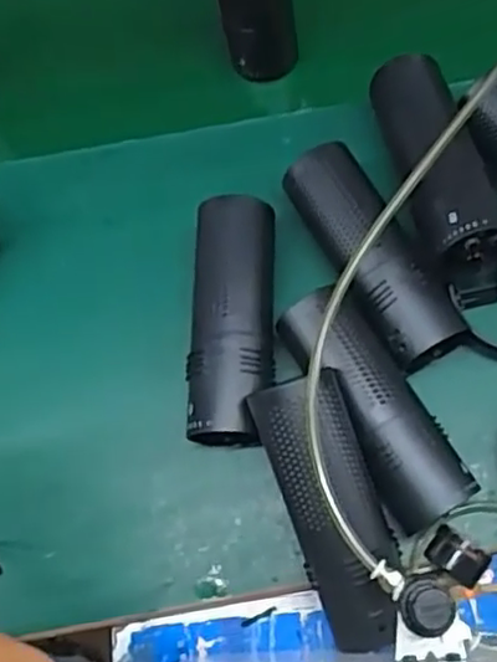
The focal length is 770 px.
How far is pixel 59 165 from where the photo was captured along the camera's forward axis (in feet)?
1.996

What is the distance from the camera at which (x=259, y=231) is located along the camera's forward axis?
531mm

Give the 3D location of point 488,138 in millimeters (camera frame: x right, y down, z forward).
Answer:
(165, -132, 515)

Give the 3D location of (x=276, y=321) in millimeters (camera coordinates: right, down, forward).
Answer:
(19, -6, 517)

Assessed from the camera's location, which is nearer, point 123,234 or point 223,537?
point 223,537

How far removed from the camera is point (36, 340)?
578 millimetres

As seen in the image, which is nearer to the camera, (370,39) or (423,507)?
(423,507)

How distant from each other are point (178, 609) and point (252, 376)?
0.161 meters

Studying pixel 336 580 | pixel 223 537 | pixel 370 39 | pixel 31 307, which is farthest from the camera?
pixel 370 39

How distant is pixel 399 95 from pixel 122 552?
0.379m

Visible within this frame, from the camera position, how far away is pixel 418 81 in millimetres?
556

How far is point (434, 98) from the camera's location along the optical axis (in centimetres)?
57.0

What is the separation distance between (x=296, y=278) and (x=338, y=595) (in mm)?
206

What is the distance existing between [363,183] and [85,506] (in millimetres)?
296

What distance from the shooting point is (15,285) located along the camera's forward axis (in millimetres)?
598

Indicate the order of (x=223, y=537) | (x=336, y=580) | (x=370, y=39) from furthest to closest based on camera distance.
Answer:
1. (x=370, y=39)
2. (x=223, y=537)
3. (x=336, y=580)

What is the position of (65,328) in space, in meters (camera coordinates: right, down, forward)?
(-0.134, -0.001, 0.583)

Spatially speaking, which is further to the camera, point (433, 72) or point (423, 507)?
point (433, 72)

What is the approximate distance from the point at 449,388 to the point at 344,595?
0.164 m

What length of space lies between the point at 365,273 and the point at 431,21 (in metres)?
0.392

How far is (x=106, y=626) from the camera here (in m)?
0.502

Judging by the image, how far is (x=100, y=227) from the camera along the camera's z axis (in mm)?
609

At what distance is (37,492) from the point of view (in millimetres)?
532
